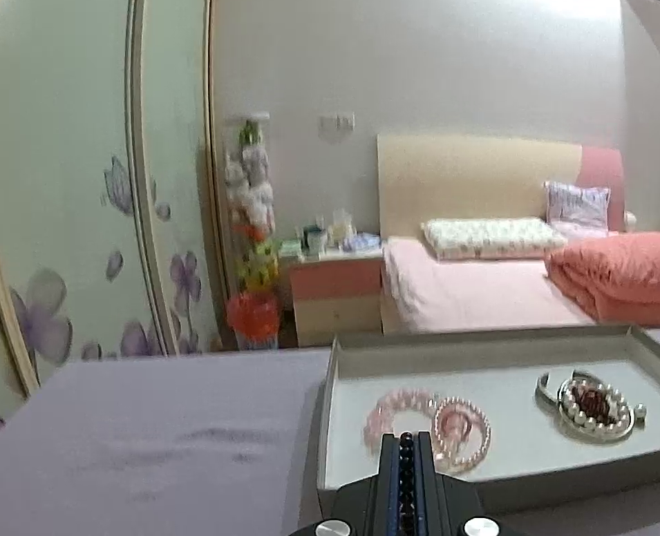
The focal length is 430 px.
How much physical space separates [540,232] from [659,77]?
154.8 cm

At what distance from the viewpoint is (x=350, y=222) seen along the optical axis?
2202mm

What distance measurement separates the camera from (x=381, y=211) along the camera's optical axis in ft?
7.22

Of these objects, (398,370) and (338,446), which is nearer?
(338,446)

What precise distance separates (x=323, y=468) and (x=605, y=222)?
93.13 inches

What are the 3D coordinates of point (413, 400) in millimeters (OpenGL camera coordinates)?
(68, -109, -337)

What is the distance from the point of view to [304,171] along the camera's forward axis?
2.24 m

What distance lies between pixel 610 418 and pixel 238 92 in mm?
2282

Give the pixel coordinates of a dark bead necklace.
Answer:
[406,479]

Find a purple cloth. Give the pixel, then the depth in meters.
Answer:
[131,479], 0.270 meters

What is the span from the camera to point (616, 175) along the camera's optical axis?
6.763ft

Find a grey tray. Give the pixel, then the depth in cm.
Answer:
(615, 475), 19.4 cm

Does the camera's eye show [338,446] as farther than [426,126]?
No

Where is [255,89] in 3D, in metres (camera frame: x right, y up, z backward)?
(-0.427, 0.965, -2.139)

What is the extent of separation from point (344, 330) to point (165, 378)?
1.69 m

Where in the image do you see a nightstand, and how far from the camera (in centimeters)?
(335, 292), 203.5 centimeters

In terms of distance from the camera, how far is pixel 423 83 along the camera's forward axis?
2.10 meters

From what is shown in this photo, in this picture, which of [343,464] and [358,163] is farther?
[358,163]

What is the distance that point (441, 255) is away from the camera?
1824 millimetres

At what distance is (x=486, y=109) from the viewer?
2111mm

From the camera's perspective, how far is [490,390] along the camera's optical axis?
0.35m
